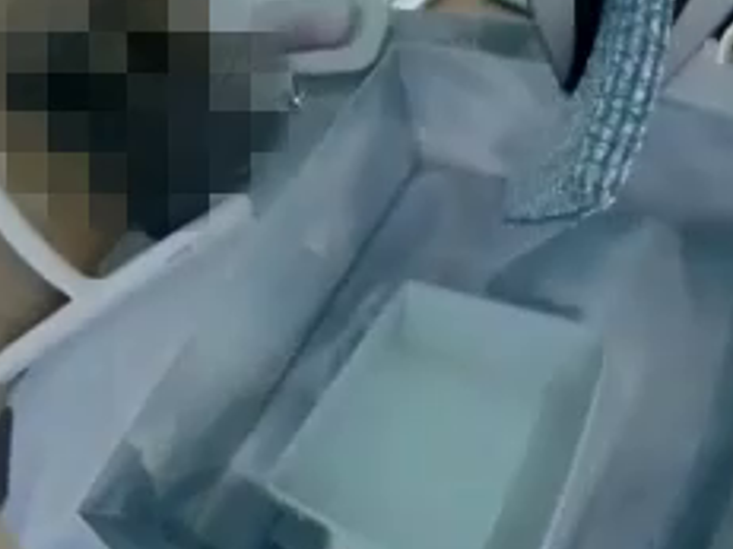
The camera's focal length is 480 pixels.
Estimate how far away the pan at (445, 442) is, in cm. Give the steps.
True span ≈ 16.5 cm
Edges: (328, 391), (566, 480)
Span in pixels = √((566 − 328)² + (480 − 391)²) = 254 px
Distance = focal length × true span / span in pixels = 480 × 16.5 / 254 = 31.2 cm
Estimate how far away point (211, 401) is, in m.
0.341
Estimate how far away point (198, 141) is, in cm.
30.4
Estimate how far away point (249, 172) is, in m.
0.329
